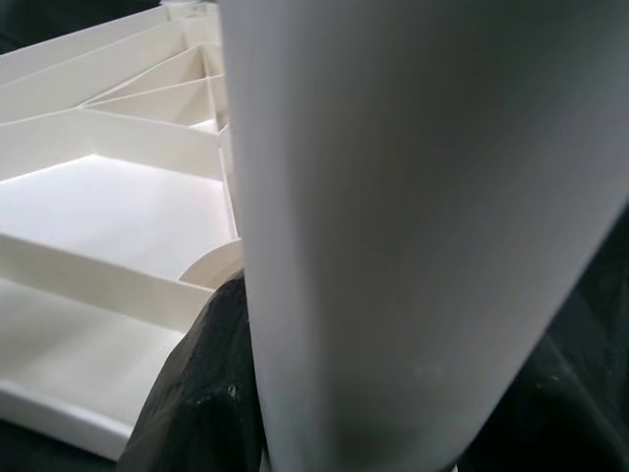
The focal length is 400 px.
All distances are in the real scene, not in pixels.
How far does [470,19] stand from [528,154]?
1.7 cm

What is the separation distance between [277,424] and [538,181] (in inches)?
1.99

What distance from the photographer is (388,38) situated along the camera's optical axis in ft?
0.141

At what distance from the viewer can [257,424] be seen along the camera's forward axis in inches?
2.43

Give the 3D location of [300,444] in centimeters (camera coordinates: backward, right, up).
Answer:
(-6.0, -0.2, -3.2)

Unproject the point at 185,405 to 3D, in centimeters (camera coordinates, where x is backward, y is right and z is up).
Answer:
(-5.5, -1.8, -2.4)

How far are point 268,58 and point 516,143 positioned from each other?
32 mm

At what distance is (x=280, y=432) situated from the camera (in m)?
0.061

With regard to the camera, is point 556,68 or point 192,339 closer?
point 556,68

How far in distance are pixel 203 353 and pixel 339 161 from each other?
0.036 m

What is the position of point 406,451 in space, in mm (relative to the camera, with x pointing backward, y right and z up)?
(-57, 13, -32)

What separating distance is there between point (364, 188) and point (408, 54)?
0.052 feet

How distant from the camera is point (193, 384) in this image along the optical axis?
0.188 feet

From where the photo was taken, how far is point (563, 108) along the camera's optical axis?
0.046 meters

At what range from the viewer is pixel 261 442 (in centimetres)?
6.3

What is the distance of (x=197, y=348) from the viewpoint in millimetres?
62

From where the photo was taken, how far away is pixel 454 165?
47 mm

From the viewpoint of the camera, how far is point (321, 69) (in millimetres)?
47
